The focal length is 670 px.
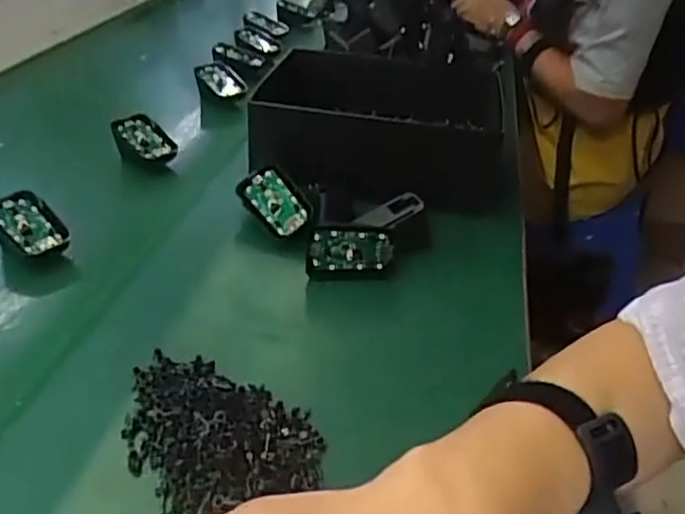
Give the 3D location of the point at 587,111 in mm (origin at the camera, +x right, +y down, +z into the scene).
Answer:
(370, -220, 1009)

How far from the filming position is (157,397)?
0.41 m

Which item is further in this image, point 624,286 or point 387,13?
point 624,286

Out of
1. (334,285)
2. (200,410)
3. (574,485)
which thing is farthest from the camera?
(334,285)

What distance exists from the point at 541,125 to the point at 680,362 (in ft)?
2.67

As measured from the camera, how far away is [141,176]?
0.67 meters

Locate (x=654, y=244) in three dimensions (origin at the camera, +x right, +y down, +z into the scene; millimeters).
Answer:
(735, -30, 1580)

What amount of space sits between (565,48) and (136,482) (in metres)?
0.88

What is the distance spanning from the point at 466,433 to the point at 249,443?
13.3 cm

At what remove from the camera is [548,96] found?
1.03 metres

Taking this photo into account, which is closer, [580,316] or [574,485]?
[574,485]

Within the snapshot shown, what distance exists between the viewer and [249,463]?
36.8 cm

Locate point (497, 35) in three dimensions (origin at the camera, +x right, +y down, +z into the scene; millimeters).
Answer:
(232, -332, 1000)

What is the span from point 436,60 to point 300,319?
0.41m

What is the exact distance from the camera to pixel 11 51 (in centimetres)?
118.8

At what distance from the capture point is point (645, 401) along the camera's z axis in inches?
12.90

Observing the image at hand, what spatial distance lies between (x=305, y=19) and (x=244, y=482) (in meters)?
0.87

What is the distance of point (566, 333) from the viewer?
125.0 centimetres

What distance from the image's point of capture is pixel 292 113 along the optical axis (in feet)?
1.97

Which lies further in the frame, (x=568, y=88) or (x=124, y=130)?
(x=568, y=88)

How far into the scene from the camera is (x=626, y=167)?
1.07 meters

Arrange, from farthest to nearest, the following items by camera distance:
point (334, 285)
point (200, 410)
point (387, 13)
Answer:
point (387, 13) → point (334, 285) → point (200, 410)

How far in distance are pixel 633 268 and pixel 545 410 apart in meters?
1.02
